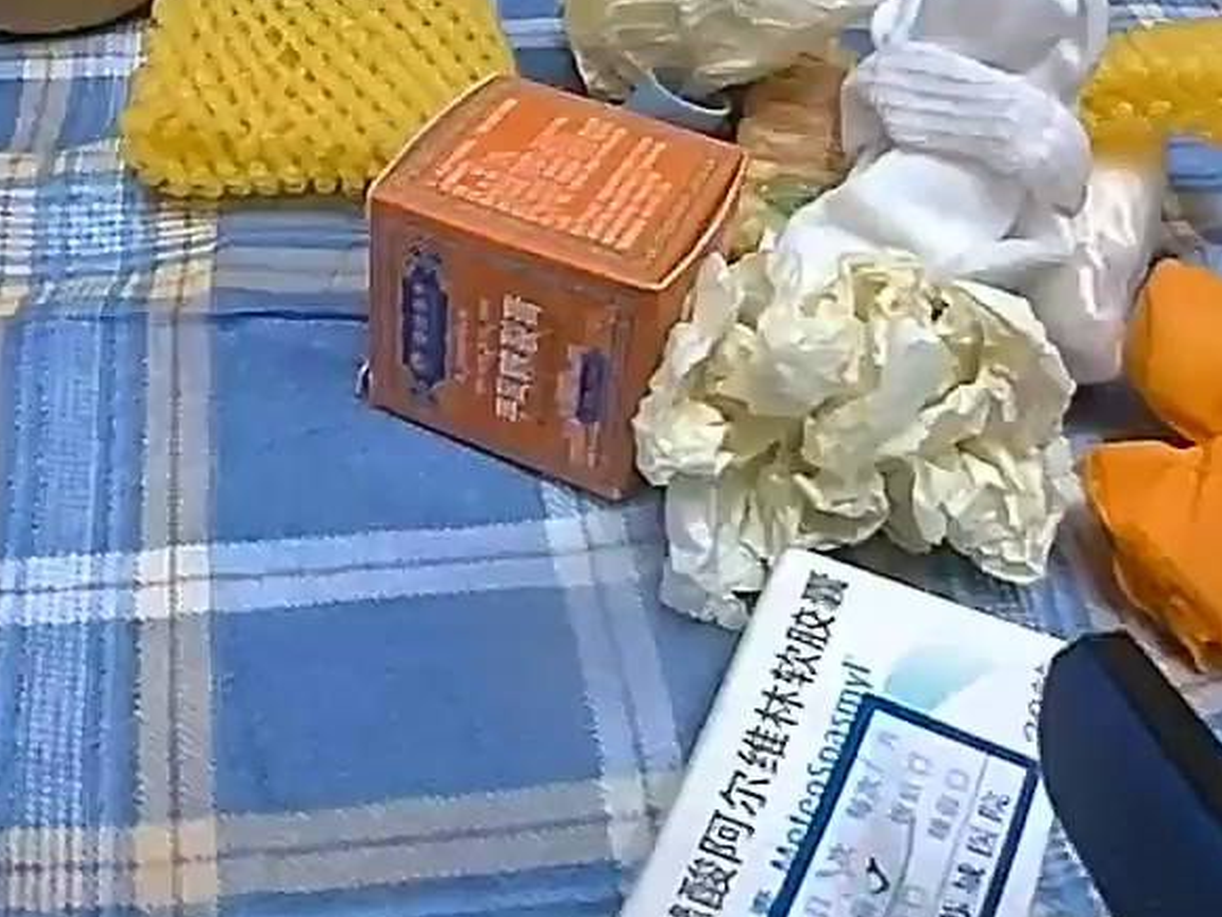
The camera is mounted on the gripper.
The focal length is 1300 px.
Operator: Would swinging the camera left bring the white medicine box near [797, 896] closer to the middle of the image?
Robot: No.
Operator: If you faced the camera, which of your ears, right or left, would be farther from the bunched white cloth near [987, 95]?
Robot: Right.
